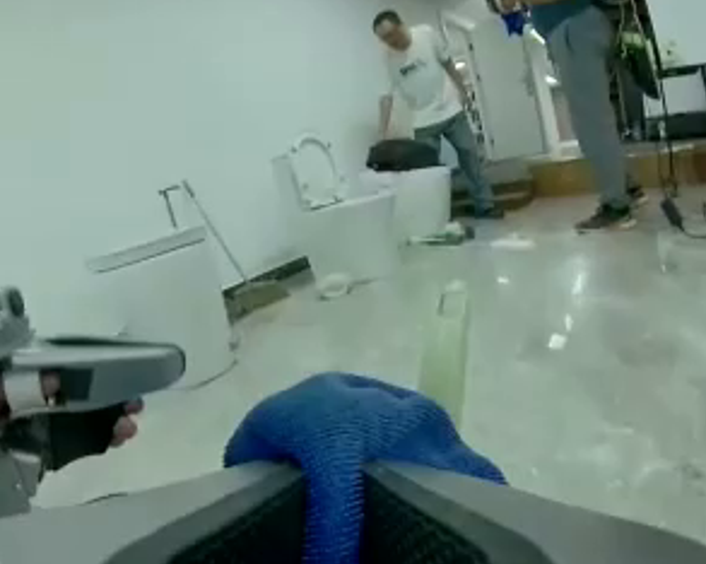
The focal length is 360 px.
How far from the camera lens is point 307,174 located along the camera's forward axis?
5.545 feet

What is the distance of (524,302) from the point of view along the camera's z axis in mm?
1040

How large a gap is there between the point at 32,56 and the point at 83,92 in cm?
29.2

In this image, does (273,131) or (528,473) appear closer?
(528,473)

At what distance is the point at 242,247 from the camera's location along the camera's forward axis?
1.97 metres

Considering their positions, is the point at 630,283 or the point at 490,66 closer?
the point at 630,283

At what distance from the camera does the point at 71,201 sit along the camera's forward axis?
1.34 meters

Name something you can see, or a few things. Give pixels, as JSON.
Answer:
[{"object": "cloth", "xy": [345, 430]}]

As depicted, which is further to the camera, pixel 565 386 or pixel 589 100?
pixel 589 100

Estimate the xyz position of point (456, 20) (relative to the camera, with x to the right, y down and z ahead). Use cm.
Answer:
(116.7, -290.3, 352.8)

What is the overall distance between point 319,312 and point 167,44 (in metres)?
1.60

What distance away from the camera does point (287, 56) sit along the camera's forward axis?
2121 millimetres

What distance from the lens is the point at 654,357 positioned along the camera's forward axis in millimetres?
622

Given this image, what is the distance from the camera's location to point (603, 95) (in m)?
1.26

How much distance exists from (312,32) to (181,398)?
2429 mm

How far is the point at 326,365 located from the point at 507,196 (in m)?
2.10

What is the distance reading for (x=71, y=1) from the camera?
3.984 feet

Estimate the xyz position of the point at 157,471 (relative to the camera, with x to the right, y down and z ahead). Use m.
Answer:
(-0.419, 0.409, 0.680)
